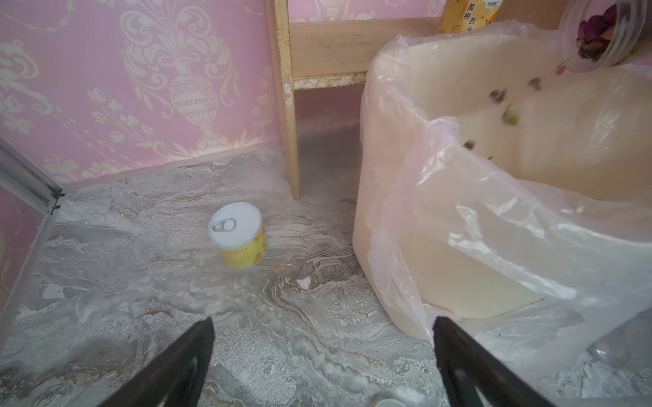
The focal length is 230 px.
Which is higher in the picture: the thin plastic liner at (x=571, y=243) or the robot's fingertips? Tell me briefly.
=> In the picture, the thin plastic liner at (x=571, y=243) appears higher than the robot's fingertips.
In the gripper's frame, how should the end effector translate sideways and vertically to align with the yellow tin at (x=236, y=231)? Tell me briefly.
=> Move the gripper 4.9 in left and 3.8 in down.
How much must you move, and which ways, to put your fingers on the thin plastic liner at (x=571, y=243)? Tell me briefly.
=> Go 3.9 in right, 1.3 in up and 0.5 in forward.
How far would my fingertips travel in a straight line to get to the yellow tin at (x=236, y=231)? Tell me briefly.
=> About 10.3 in straight-line.
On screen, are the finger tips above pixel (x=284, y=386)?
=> Yes.
